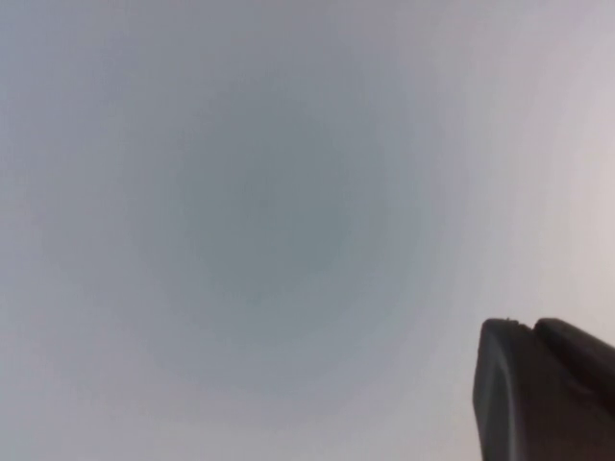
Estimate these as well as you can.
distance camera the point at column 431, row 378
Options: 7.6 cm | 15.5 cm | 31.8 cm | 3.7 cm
31.8 cm
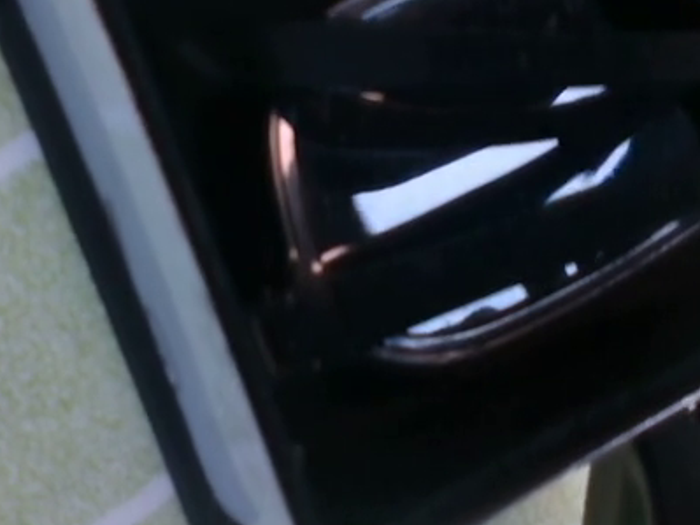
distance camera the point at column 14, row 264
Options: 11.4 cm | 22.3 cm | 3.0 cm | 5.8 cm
11.4 cm
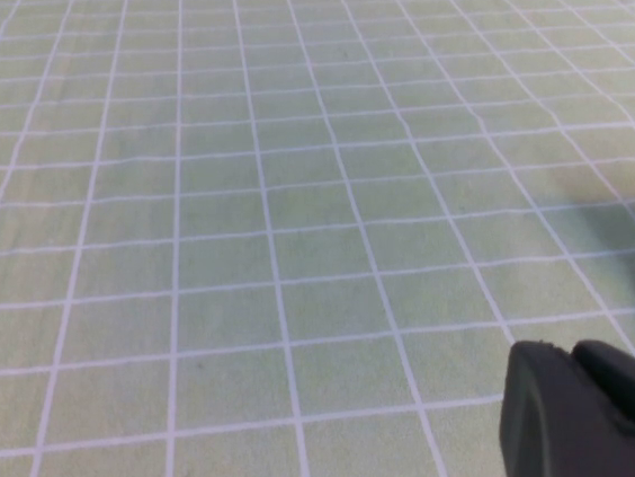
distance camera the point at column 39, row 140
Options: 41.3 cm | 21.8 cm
41.3 cm
